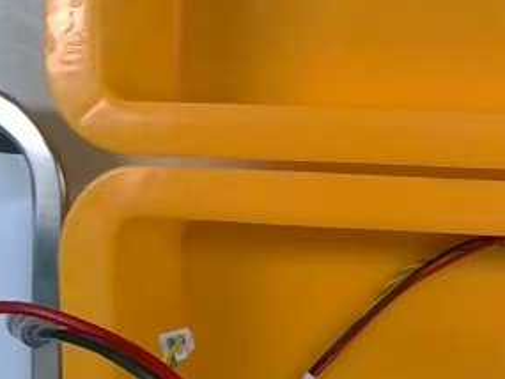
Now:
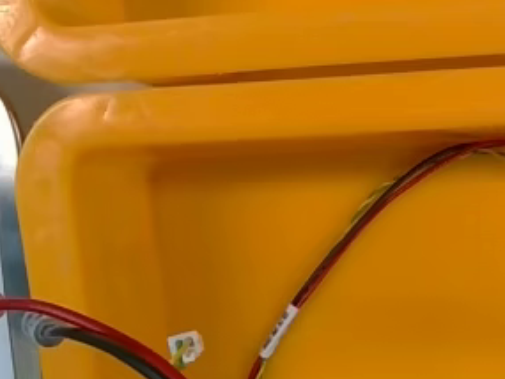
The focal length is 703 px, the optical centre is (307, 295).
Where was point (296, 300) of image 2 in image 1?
[314, 369]
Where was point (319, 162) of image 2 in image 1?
[350, 238]
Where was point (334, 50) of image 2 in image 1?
[381, 150]
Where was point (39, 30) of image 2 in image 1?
[102, 103]
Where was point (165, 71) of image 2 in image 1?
[217, 153]
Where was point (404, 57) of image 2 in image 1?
[448, 164]
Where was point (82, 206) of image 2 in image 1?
[121, 269]
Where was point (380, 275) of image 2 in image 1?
[397, 352]
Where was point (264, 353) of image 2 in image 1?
out of view
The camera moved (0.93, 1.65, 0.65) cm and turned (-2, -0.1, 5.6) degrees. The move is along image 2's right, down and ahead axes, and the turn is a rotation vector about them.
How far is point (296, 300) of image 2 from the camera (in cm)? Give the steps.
In image 1: (314, 369)
Lens distortion: small
Without the rotation = (314, 369) rotated by (2, 0.1, -5.6) degrees = (321, 343)
Parallax in y = 343 - 300 = 43 px
Pixels from centre = 343 - 295 = 48 px
Depth = (focal length · move down - pixels from centre · move ahead) / parallax = (703 · 1.65 - 48 · 0.65) / 43 = (1159.95 - 31.2) / 43 = 1128.75 / 43 = 26.2 cm
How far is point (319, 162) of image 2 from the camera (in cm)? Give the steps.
In image 1: (350, 238)
Lens distortion: small
Without the rotation = (350, 238) rotated by (2, 0.1, -5.6) degrees = (344, 209)
Parallax in y = 209 - 162 = 47 px
Pixels from centre = 209 - 295 = -86 px
Depth = (focal length · move down - pixels from centre · move ahead) / parallax = (703 · 1.65 - (-86) · 0.65) / 47 = (1159.95 - (-55.9)) / 47 = 1215.85 / 47 = 25.9 cm
